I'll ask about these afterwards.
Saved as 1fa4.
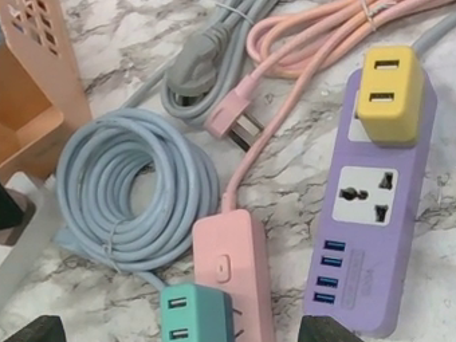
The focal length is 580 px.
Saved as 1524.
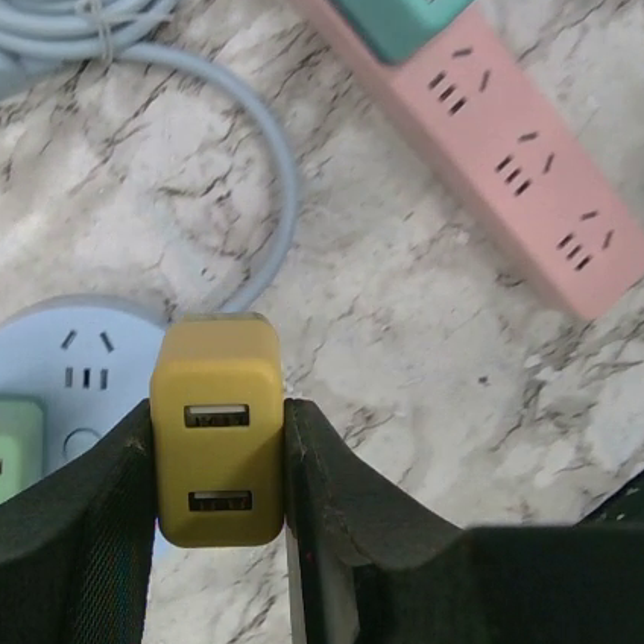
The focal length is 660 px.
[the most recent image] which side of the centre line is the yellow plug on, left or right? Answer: Left
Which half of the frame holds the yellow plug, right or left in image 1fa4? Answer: Right
